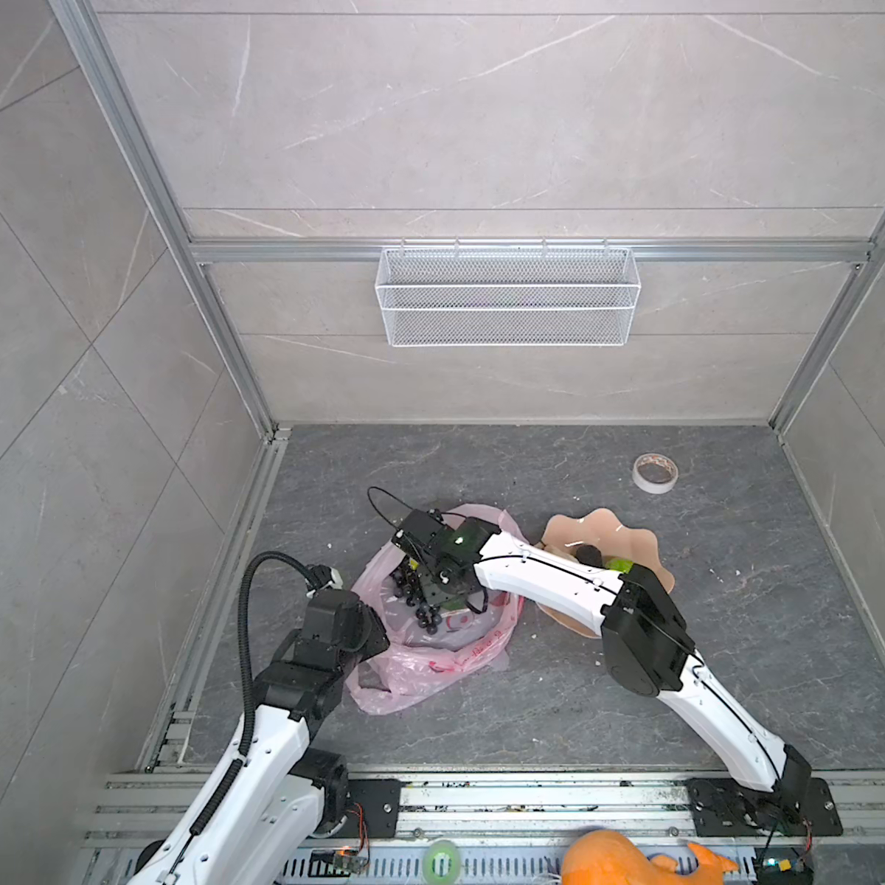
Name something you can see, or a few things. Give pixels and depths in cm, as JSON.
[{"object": "aluminium base rail", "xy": [127, 812], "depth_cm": 76.3}, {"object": "white tape roll", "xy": [639, 483], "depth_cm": 110.9}, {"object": "white wire mesh basket", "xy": [425, 307], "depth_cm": 89.4}]
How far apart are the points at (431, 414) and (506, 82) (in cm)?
67.0
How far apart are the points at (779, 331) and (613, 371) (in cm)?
33.2
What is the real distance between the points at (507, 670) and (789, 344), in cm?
85.5
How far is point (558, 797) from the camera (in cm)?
77.2
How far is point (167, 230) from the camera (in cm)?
88.0
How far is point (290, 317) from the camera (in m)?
1.05
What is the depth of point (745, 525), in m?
1.06
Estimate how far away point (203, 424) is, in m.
1.01
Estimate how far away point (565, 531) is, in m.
0.99
